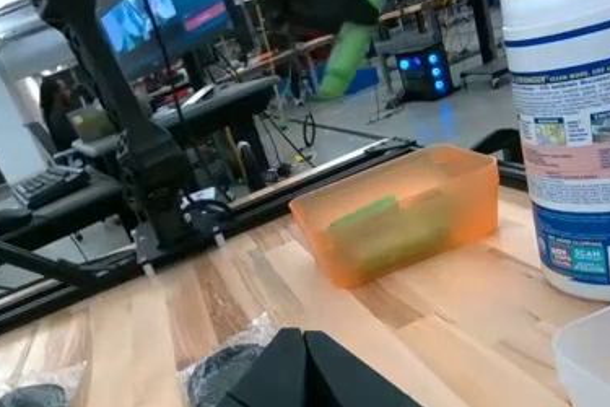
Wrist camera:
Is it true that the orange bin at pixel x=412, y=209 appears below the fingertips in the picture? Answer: No.
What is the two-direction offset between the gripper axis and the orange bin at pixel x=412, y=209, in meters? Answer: Go 0.132 m right and 0.067 m down.
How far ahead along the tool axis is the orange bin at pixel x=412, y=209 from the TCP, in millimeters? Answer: Close to 366 mm.
